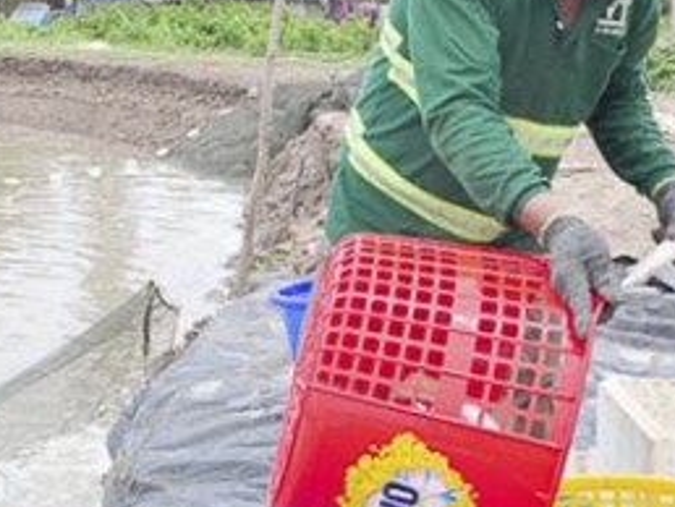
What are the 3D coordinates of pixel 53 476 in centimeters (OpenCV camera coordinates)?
(-105, 83, 495)

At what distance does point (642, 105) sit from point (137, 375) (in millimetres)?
4033

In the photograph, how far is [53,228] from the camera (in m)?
11.7

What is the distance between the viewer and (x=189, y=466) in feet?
12.1

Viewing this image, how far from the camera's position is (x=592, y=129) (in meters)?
2.36

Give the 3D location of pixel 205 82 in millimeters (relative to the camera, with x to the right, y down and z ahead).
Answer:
(-1838, -2390, 18636)

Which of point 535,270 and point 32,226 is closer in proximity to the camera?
point 535,270

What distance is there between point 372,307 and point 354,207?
1.76 feet

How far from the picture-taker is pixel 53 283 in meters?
9.52

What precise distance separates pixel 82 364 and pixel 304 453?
4.50 meters

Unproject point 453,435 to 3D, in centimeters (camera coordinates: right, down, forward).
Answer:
(14, 22, 164)

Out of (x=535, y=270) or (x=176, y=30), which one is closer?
(x=535, y=270)

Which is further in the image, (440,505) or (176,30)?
(176,30)

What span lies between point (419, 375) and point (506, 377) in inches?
4.4

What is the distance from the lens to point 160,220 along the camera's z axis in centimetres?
1225

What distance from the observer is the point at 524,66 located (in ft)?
6.78

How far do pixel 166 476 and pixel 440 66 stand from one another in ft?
6.82

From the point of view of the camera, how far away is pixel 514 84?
209 cm

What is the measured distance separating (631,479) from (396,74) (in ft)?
2.45

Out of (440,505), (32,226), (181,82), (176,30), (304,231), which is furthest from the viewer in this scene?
(176,30)

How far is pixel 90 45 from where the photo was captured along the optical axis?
22559 millimetres

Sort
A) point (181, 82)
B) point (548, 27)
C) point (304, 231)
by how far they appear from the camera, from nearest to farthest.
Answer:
1. point (548, 27)
2. point (304, 231)
3. point (181, 82)

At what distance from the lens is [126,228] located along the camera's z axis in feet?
38.8
